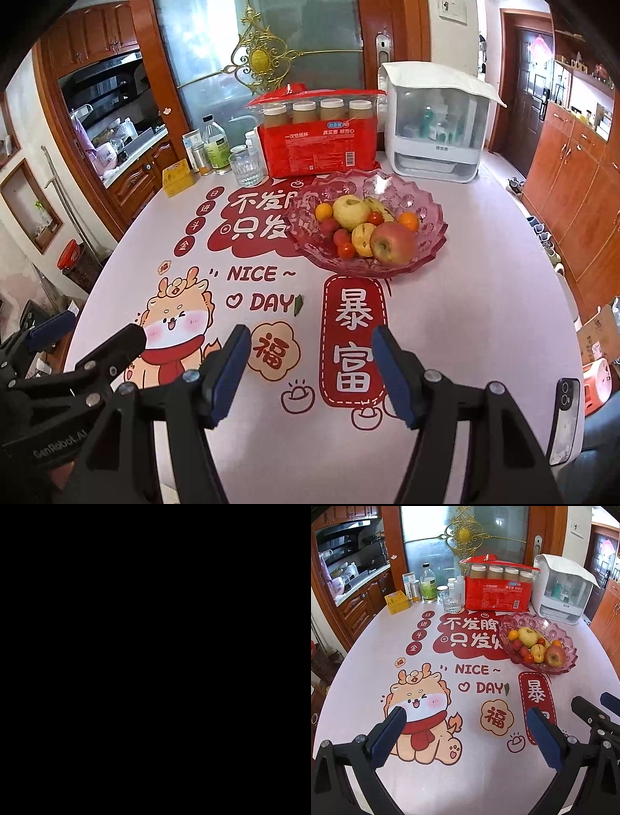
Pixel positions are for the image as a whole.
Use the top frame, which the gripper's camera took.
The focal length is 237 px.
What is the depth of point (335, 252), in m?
0.40
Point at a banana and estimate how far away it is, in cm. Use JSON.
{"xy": [381, 209], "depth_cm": 40.6}
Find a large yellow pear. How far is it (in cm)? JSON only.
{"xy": [350, 212], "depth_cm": 39.2}
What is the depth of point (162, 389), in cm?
7.1
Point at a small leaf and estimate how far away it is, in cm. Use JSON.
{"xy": [299, 305], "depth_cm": 35.6}
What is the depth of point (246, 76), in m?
0.52
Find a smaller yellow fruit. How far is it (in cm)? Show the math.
Pixel: (363, 239)
Edges: (360, 257), (364, 223)
Apparent size = √((364 − 360)² + (257 − 223)²) = 34 px
Actual size ≈ 5.4 cm
Depth = focal length × actual size / apparent size = 237 × 5.4 / 34 = 37.6 cm
